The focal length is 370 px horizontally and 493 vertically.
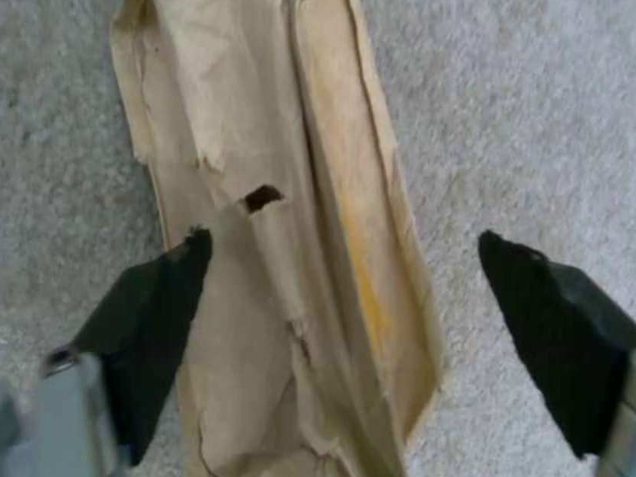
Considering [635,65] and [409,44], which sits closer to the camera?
[409,44]

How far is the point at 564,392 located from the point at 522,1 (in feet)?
0.622

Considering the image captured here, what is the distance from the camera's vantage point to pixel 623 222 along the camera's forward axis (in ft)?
0.862

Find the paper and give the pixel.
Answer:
[288, 225]

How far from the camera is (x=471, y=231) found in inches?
8.34

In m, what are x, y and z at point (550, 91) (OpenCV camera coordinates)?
(0.145, -0.069, 0.232)

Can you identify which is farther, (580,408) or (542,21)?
(542,21)

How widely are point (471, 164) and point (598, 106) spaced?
4.48 inches

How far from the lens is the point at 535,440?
240 millimetres

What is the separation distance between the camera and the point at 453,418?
0.209m

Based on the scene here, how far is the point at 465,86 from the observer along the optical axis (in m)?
0.206

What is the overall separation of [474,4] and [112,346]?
0.213 m

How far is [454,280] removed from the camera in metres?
0.207

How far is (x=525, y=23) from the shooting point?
220 mm

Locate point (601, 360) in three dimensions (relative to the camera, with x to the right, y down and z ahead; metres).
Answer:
(0.065, 0.021, 0.084)

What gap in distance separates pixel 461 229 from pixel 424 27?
0.275 feet

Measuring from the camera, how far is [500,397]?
224 millimetres

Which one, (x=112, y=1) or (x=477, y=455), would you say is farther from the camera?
(x=477, y=455)
